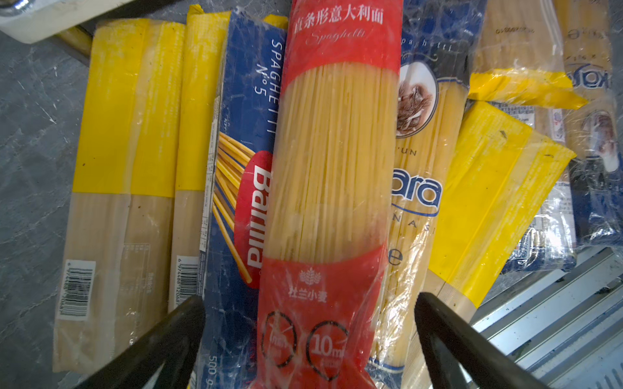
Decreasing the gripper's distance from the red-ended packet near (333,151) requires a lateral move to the right.
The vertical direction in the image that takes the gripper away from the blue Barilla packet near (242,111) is down.
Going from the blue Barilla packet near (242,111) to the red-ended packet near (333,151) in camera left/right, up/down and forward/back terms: 5.8 centimeters to the right, 2.8 centimeters down and 2.3 centimeters back.
